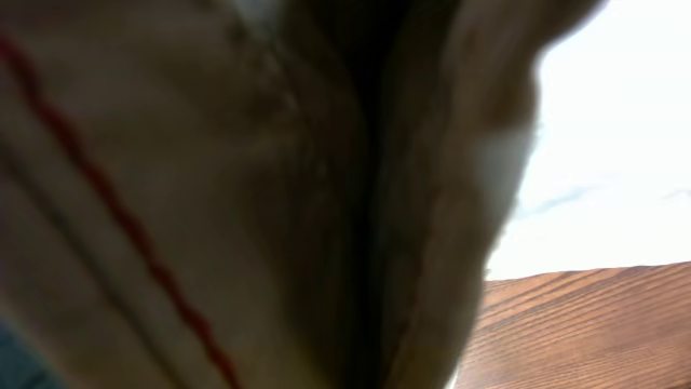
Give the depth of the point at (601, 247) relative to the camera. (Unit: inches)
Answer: about 13 in
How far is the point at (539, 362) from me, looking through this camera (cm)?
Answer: about 37 cm
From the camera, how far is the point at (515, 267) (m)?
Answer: about 0.32 m
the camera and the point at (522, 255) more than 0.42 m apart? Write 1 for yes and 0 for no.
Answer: 0
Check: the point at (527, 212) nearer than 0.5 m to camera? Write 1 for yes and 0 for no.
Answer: 1
